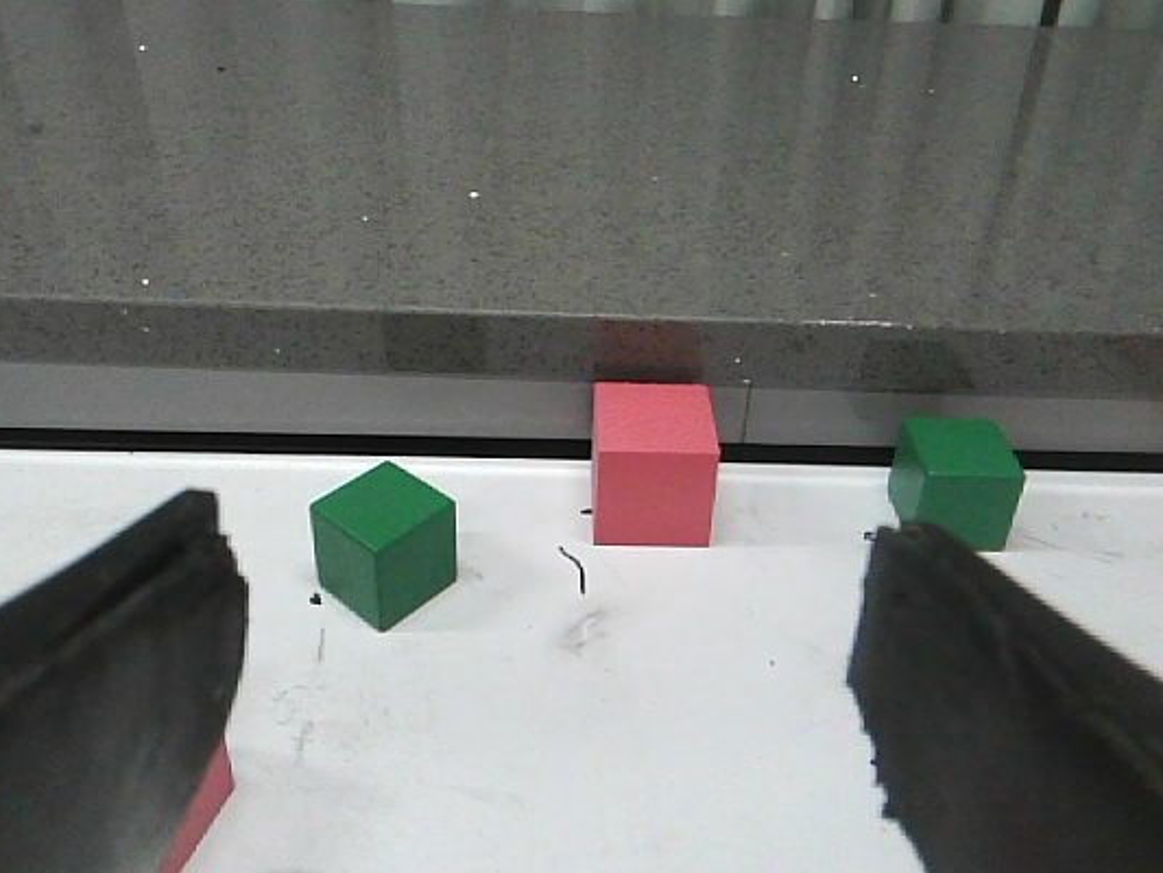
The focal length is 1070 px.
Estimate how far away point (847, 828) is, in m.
0.41
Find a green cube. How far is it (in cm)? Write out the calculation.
Location: (382, 527)
Edge pixels: (323, 585), (447, 496)
Size in the image = √((447 − 323)² + (585 − 496)²) = 153 px
Physical size ≈ 7.2 cm
Depth = focal length × physical size ÷ size in the image = 1070 × 7.2 ÷ 153 = 50.4 cm
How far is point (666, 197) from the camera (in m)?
0.68
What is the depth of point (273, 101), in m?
0.81
